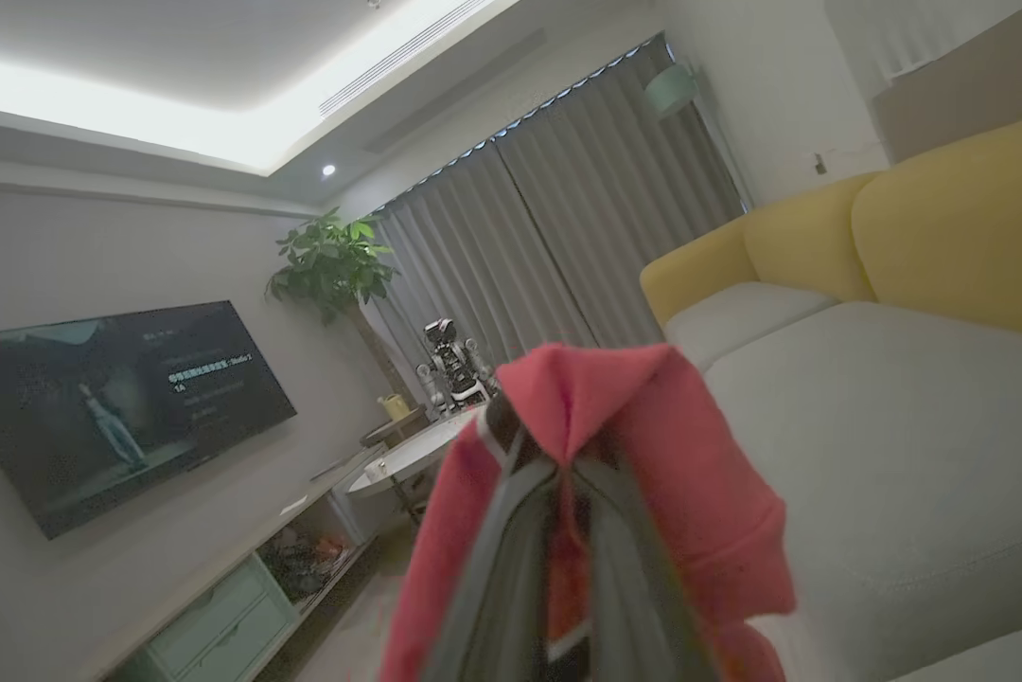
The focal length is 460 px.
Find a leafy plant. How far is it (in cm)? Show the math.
Pixel: (332, 273)
Edges: (306, 222), (348, 308)
Apparent span = √((348 - 306)² + (308 - 222)²) = 96 px
Real span ≈ 59.3 cm
Distance from the camera = focal length × real span / apparent span = 460 × 59.3 / 96 = 284.1 cm
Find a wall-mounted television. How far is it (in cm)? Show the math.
Pixel: (114, 399)
Edges: (83, 320), (164, 479)
Apparent span = √((164 - 83)² + (479 - 320)²) = 178 px
Real span ≈ 66.2 cm
Distance from the camera = focal length × real span / apparent span = 460 × 66.2 / 178 = 171.1 cm
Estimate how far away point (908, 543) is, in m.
0.54
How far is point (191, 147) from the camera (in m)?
2.36
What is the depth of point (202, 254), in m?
2.34
